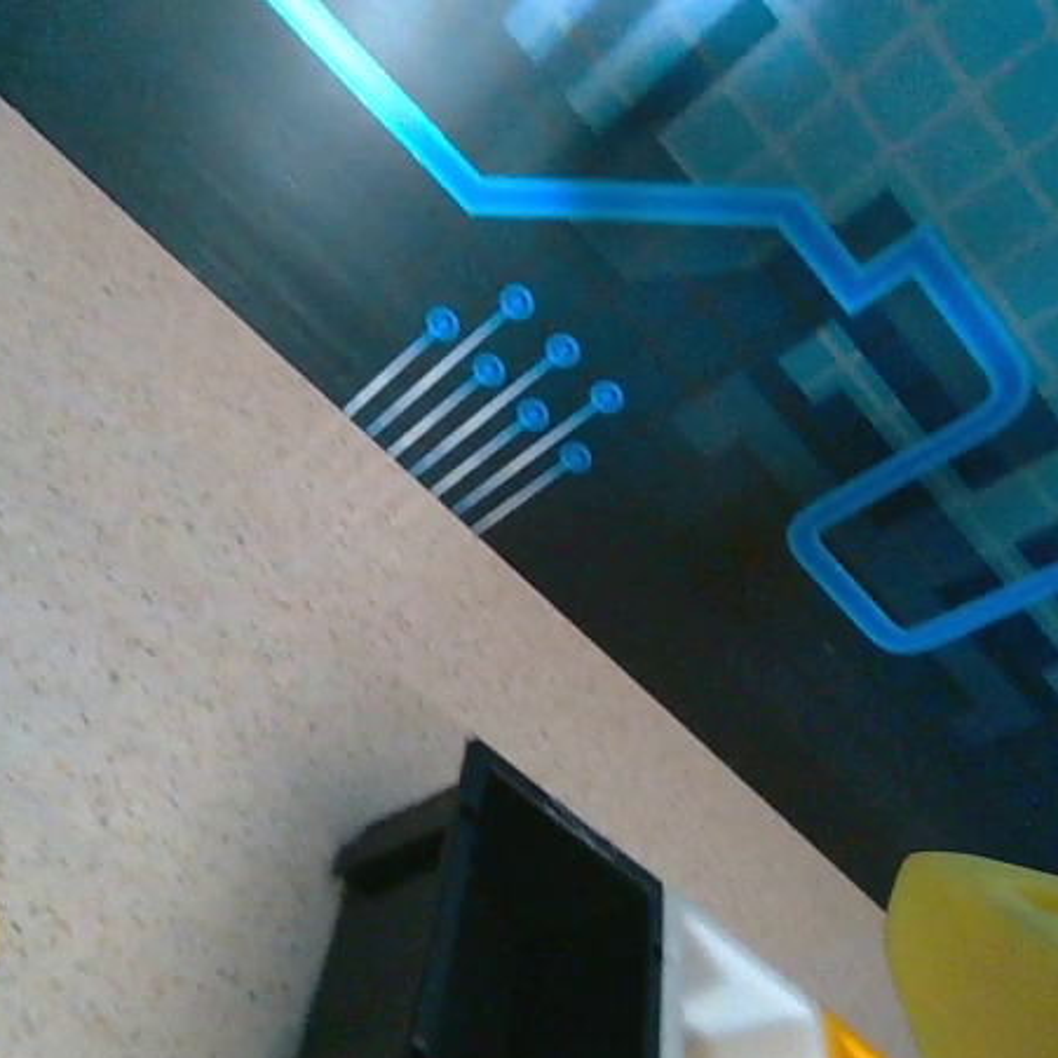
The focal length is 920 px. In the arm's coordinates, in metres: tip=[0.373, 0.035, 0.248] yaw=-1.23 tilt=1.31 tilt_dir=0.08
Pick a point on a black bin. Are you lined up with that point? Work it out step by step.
Black bin: pixel (482, 986)
Spot straight below the gripper: left of the image
Offset right in the image ≈ 0.243 m
Offset up in the image ≈ 0.093 m
Image right, in the arm's axes = (cos(yaw), sin(yaw)) = (cos(-1.23), sin(-1.23)) = (0.334, -0.942)
Image up, in the arm's axes = (-sin(yaw), cos(yaw)) = (0.942, 0.334)
Move = offset right × image right + offset up × image up = 0.243 × (0.334, -0.942) + 0.093 × (0.942, 0.334) = (0.169, -0.198) m
New position = tip + move = (0.373, 0.035) + (0.169, -0.198) = (0.542, -0.163) m
Length of the move = √(0.169² + (-0.198)²) = 0.260 m
Lined up (within 0.02 m)? 0.260 ≥ 0.02, so no
